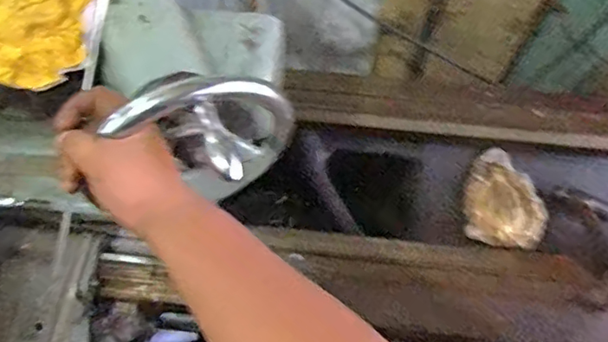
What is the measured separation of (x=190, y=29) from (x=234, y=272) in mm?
258

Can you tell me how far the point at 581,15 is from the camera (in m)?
1.235

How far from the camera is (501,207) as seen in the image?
0.864 metres

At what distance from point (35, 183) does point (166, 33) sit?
29.8cm

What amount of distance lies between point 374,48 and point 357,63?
6.7cm

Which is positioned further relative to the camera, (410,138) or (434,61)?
(434,61)

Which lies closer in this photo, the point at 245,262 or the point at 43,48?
the point at 245,262

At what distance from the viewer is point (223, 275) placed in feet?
1.375

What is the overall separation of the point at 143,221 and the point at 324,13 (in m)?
1.076

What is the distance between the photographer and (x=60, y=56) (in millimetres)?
539

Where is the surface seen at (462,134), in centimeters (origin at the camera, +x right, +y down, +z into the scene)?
(24.6, -5.8, 87.9)

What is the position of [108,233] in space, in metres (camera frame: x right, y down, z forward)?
(-0.253, 0.079, 0.737)

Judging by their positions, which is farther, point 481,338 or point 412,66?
point 412,66

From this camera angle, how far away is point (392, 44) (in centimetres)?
142.3

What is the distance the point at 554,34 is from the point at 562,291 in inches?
29.93

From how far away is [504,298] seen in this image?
2.498 feet

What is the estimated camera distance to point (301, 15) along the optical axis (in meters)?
1.405

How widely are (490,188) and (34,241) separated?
2.139ft

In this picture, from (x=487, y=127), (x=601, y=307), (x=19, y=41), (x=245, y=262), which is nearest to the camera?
(x=245, y=262)

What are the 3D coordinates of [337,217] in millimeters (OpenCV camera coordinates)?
(54, 75, 943)

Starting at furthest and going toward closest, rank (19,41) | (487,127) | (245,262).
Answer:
(487,127), (19,41), (245,262)

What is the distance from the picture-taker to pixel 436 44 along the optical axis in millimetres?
1396

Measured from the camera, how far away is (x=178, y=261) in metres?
0.422
